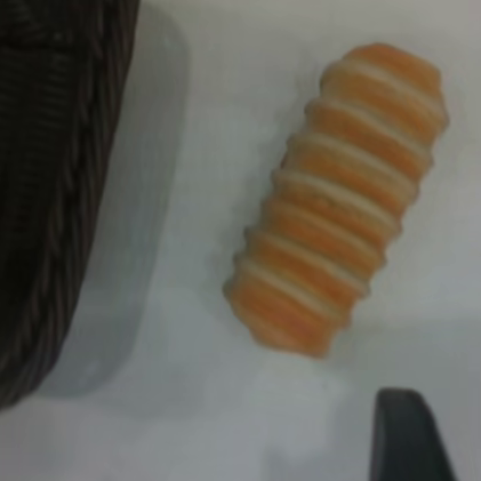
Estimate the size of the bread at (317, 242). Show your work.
Real size ≈ 14.4 cm
Opposite edges: (270, 346), (406, 53)
Apparent size = √((406 − 270)² + (346 − 53)²) = 323 px
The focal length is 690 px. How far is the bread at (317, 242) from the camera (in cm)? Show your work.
Depth = focal length × real size / apparent size = 690 × 14.4 / 323 = 30.8 cm
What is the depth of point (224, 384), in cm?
32.9
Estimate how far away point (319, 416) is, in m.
0.323
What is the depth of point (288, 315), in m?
0.292
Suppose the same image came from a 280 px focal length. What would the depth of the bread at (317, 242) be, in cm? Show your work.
Depth = focal length × real size / apparent size = 280 × 14.4 / 323 = 12.5 cm
